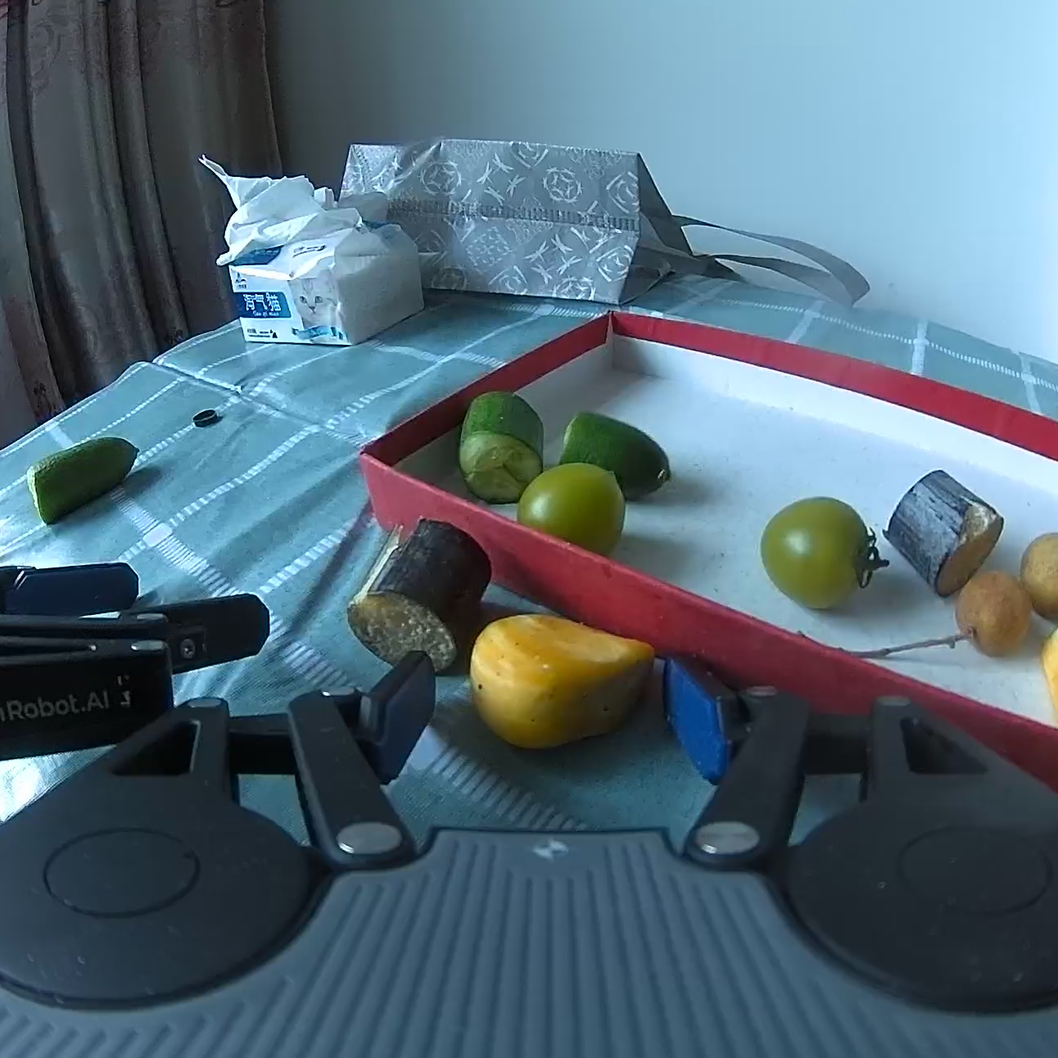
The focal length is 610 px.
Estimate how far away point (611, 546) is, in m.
0.195
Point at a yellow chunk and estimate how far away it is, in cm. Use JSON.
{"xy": [549, 682], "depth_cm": 14.1}
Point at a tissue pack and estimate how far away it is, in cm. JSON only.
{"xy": [340, 287], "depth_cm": 38.5}
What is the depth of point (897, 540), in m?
0.190
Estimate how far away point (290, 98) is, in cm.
84.6
